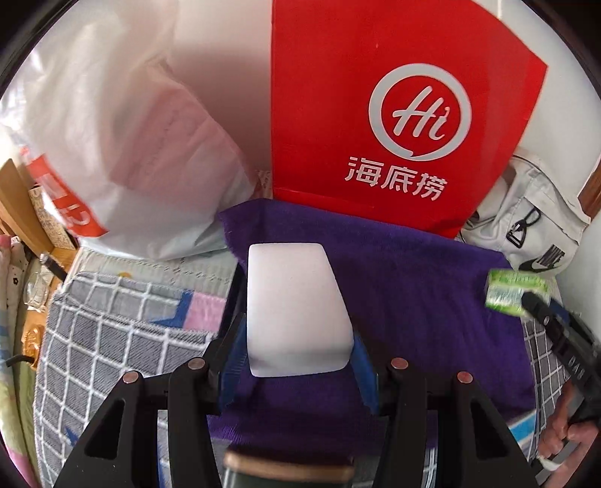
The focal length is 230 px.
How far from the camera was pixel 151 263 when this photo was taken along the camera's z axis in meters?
0.213

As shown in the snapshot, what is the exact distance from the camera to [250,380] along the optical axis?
152mm

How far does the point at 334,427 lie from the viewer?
0.481 ft

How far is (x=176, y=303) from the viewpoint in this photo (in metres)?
0.195

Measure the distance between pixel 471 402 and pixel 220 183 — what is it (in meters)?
0.215

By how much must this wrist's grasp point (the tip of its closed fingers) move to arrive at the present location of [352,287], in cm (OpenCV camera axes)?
(5.4, -1.0, 8.5)

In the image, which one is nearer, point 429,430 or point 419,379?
point 419,379

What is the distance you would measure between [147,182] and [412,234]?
24.3 cm

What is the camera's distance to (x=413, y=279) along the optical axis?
0.225 metres

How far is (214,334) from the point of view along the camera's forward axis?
7.30 inches

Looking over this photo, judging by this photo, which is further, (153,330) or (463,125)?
(153,330)

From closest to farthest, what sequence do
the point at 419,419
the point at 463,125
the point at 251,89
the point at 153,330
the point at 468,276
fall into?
the point at 419,419, the point at 463,125, the point at 153,330, the point at 251,89, the point at 468,276

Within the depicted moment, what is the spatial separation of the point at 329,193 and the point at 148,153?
158 mm

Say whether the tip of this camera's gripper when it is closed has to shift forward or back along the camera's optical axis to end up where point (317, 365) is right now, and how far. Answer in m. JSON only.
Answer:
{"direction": "back", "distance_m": 0.028}

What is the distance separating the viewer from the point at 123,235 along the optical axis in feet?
0.483

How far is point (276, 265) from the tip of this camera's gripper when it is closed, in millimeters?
34

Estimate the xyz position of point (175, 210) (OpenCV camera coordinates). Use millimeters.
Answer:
(-94, -39, 158)

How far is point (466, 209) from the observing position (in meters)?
0.194

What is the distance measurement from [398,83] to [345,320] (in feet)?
0.510

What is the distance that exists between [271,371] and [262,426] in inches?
2.84

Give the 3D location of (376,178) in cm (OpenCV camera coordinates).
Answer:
(6.9, -7.2, 18.5)

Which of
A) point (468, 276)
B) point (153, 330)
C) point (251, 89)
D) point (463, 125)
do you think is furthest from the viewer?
point (468, 276)

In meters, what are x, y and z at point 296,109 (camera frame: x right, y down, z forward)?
(0.000, -0.111, 0.143)

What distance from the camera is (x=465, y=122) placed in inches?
4.67

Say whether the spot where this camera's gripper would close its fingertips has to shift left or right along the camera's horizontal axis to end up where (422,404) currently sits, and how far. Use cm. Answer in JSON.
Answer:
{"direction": "right", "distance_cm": 3.8}

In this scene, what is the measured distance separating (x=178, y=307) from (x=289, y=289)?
0.132 meters
